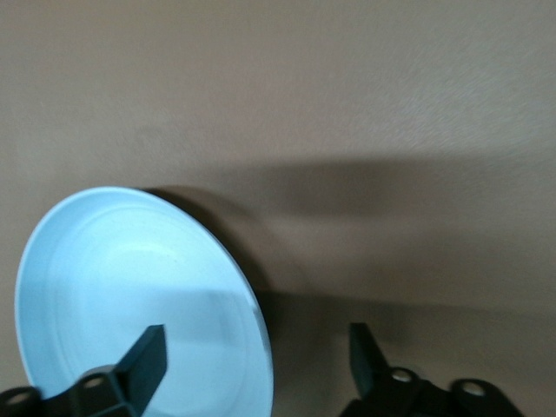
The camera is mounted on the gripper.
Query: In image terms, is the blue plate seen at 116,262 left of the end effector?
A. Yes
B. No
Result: A. Yes
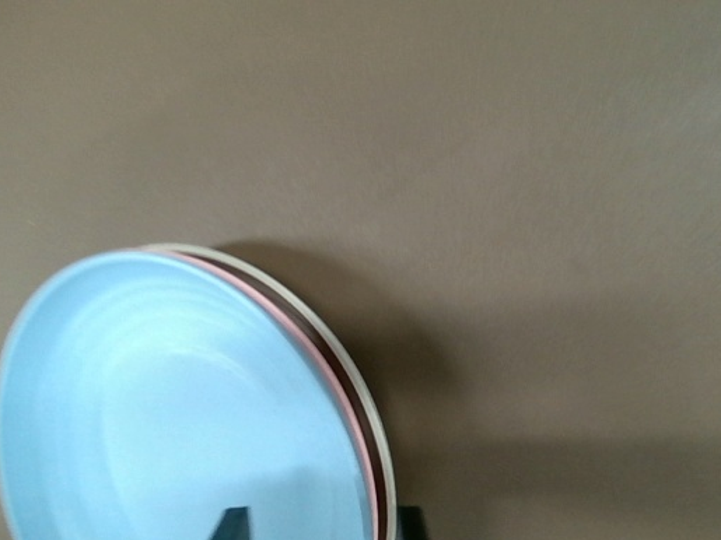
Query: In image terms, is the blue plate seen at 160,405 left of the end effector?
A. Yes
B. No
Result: A. Yes
